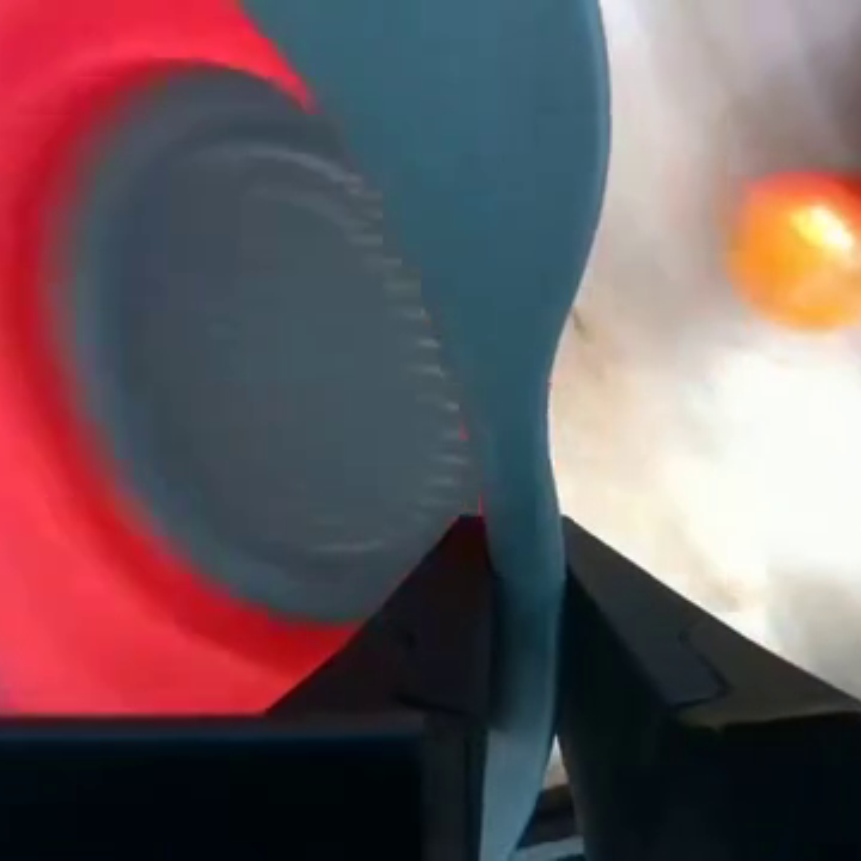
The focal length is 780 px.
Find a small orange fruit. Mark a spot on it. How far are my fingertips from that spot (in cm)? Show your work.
Where the fingertips would meet: at (528, 562), depth ≈ 10.9 cm
Small orange fruit: at (823, 237), depth ≈ 14.1 cm
Forward = object depth - fingertip depth = 14.1 - 10.9 = 3.2 cm
Right of the fingertips ≈ 5.7 cm
Down from the fingertips ≈ -5.3 cm
Straight-line distance = √(forward² + right² + down²) = √(3.2² + 5.7² + (-5.3)²) = 8.4 cm
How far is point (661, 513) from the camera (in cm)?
19.3
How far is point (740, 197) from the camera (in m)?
0.164
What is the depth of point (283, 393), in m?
0.174
